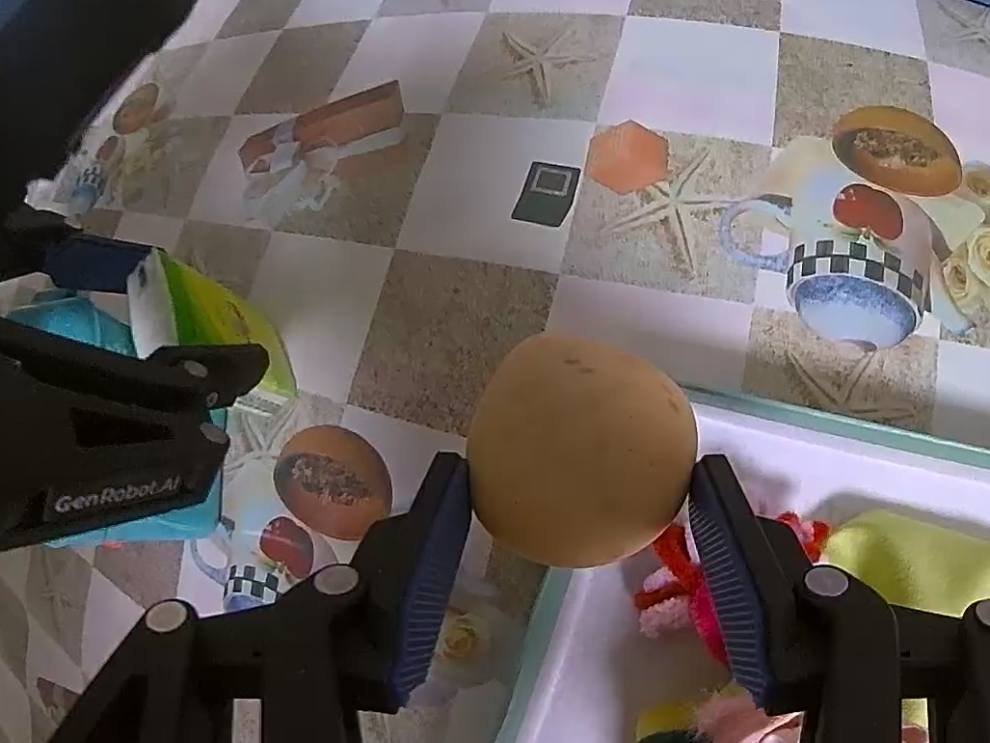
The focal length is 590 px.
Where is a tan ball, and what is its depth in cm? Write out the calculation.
Pixel: (581, 443)
Endpoints: (543, 564), (615, 349)
Apparent span = √((615 - 543)² + (564 - 349)²) = 227 px
Physical span ≈ 4.7 cm
Depth = focal length · physical span / apparent span = 590 · 4.7 / 227 = 12.2 cm
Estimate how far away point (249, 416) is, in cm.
20.9
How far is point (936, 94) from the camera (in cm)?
19.9
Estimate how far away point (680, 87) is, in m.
0.219
